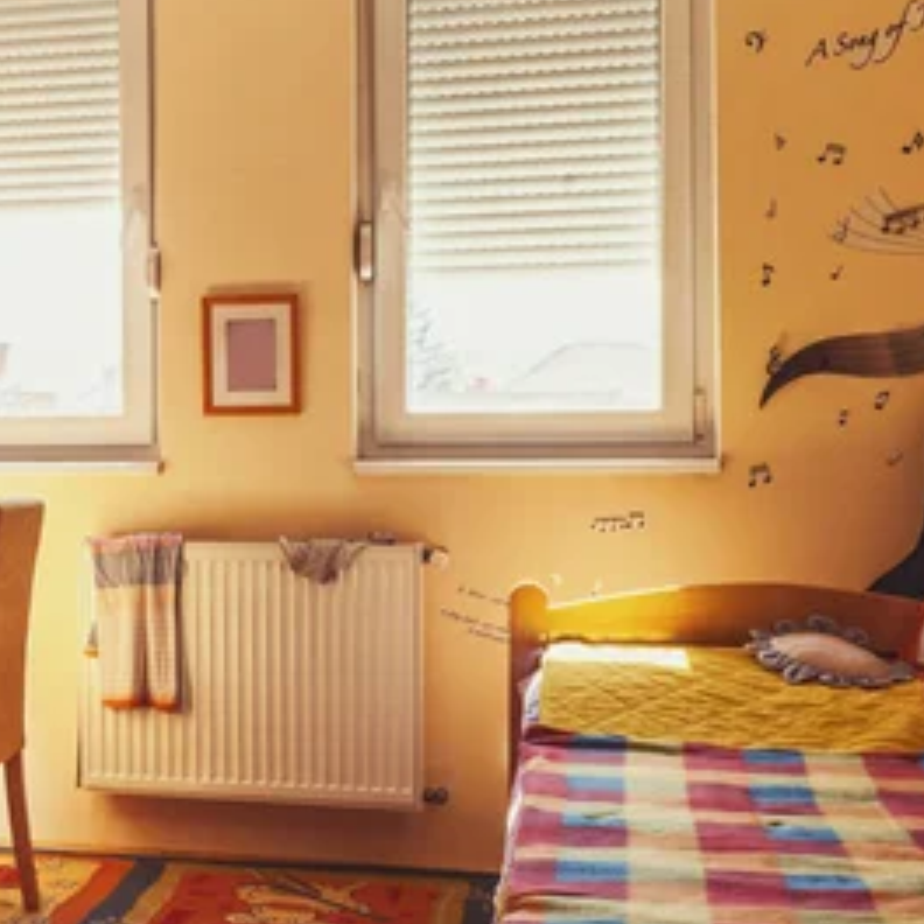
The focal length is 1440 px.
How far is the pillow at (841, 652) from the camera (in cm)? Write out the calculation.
Edges: (752, 657), (914, 668)
True span ≈ 31.0 cm
Span in the image = √((914 − 752)² + (668 − 657)²) = 162 px
Distance from the camera = focal length × true span / span in the image = 1440 × 31.0 / 162 = 275.6 cm
